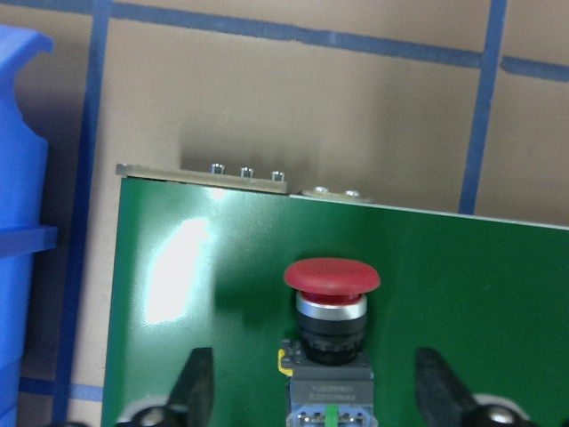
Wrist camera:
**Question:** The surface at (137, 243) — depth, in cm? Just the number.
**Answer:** 19.0

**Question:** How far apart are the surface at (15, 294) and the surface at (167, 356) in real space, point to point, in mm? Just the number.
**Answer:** 112

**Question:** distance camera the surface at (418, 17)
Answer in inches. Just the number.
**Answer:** 10.0

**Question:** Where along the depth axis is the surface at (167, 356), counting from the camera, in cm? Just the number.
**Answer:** 19.3

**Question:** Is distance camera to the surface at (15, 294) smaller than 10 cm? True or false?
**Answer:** false

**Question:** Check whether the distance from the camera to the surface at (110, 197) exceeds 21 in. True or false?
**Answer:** false

